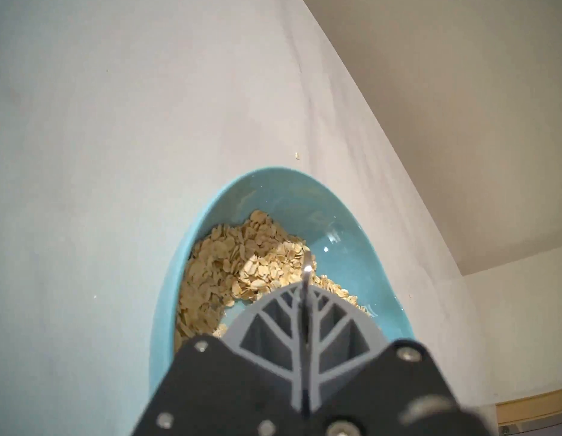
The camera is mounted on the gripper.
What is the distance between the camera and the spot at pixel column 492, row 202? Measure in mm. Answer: Roughly 996 millimetres from the viewpoint.
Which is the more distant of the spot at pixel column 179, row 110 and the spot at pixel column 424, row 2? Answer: I'd go with the spot at pixel column 424, row 2.
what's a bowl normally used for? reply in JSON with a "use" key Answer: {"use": "holding food or liquids"}
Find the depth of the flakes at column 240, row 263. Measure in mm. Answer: It's roughly 165 millimetres from the lens.
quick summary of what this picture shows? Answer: A wrist or gripper camera looks down at a blue bowl of dry oat flakes on a pale surface, with black and grey gripper parts in front.
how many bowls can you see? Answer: just one
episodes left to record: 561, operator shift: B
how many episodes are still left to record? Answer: There are 561 episodes left to record.
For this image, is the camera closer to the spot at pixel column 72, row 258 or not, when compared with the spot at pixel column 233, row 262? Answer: yes
